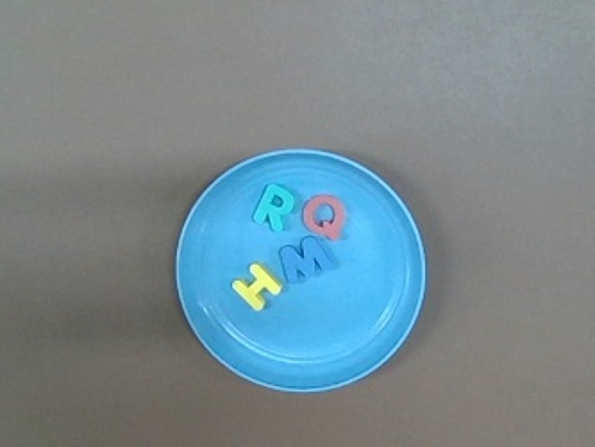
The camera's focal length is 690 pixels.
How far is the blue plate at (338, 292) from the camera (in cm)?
54.6
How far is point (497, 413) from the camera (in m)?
0.599
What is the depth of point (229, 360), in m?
0.574
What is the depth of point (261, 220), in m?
0.552
